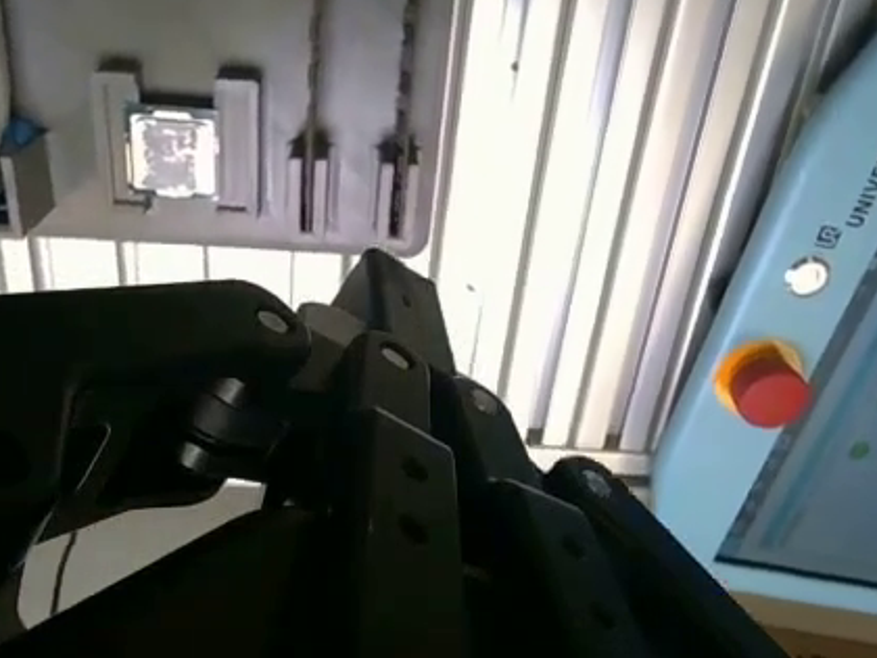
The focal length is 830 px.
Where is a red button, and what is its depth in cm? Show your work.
Pixel: (765, 385)
Opposite edges: (741, 365), (797, 421)
Apparent size = sqrt((797 - 741)^2 + (421 - 365)^2) = 79 px
Actual size: about 3.3 cm
Distance = focal length * actual size / apparent size = 830 * 3.3 / 79 = 34.7 cm
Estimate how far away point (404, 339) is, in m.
0.131
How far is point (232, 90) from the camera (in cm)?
31.8
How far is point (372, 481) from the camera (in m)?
0.086
